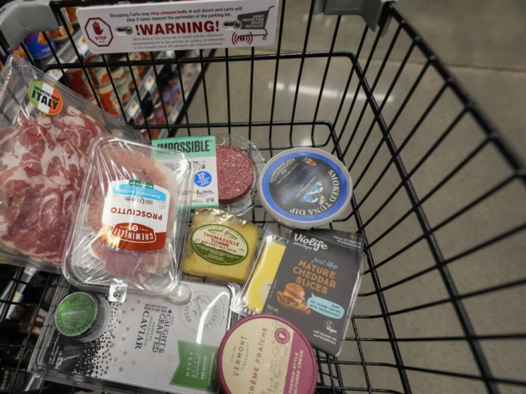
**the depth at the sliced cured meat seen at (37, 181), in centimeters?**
Roughly 48.2 centimeters.

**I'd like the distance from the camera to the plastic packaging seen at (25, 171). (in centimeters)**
47.5 centimeters from the camera.

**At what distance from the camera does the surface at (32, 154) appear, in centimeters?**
Estimated at 48.5 centimeters.

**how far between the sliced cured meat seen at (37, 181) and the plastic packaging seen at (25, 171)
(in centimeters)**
Roughly 1.6 centimeters.

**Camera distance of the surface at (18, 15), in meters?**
Its depth is about 0.452 meters.

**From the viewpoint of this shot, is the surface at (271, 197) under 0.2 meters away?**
no

